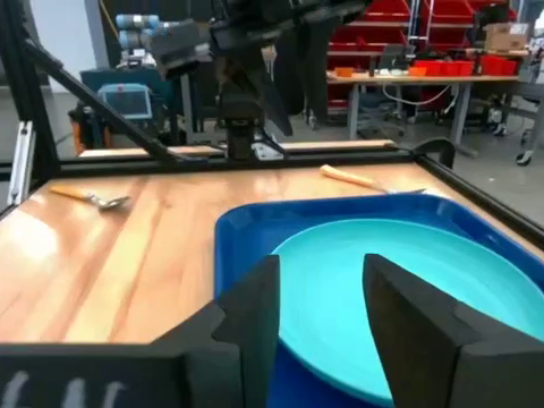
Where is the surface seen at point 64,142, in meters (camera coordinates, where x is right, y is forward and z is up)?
(-2.107, 3.751, 0.626)

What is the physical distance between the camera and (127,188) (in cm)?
62.5

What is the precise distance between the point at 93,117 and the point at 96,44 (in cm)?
234.9

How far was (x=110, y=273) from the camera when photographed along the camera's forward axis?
40.5cm

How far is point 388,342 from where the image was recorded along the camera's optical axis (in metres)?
0.08

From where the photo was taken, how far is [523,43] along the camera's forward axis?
3.08 metres

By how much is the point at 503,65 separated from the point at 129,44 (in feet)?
9.87

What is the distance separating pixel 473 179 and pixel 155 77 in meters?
2.43

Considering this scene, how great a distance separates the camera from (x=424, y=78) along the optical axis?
296.8 centimetres

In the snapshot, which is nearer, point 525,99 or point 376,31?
point 525,99

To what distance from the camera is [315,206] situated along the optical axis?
51.6 cm

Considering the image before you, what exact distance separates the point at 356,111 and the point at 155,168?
2953mm

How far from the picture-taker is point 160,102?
8.047 feet

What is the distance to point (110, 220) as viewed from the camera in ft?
1.70

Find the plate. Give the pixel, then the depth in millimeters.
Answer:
(465, 272), 370 millimeters

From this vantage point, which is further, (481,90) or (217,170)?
(481,90)

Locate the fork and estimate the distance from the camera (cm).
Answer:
(356, 178), 63.9 cm

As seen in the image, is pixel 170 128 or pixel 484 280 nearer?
pixel 484 280

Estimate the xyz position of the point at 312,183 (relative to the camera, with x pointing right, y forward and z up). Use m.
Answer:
(0.071, 0.641, 0.037)
